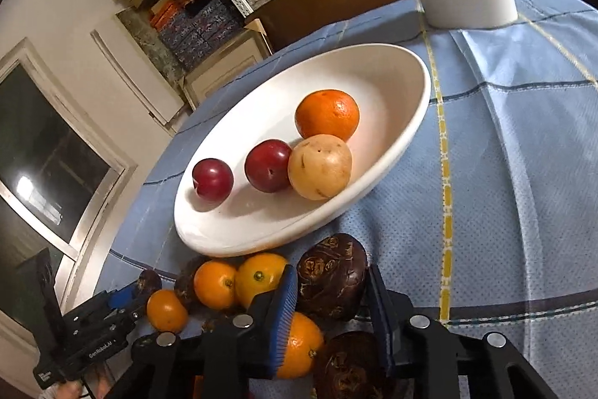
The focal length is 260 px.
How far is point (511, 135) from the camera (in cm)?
13.6
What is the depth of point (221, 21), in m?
1.042
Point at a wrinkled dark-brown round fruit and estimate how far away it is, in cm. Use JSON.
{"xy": [332, 276], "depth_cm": 11.4}
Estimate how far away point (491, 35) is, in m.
0.212
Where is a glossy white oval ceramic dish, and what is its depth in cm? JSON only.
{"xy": [398, 138], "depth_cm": 12.8}
